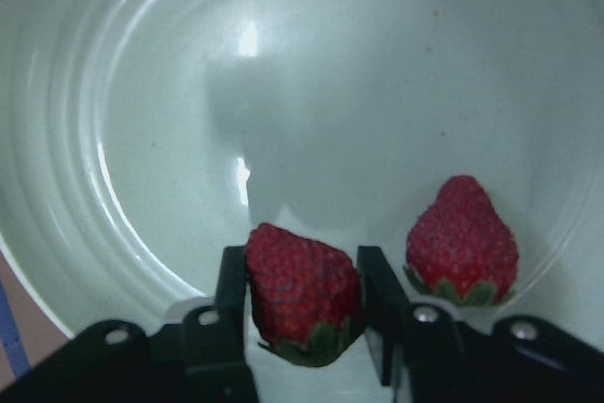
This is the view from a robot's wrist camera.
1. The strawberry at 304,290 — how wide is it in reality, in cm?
3.0
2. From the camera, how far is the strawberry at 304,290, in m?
0.131
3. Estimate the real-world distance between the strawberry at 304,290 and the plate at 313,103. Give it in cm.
5.2
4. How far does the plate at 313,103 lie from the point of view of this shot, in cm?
14.6
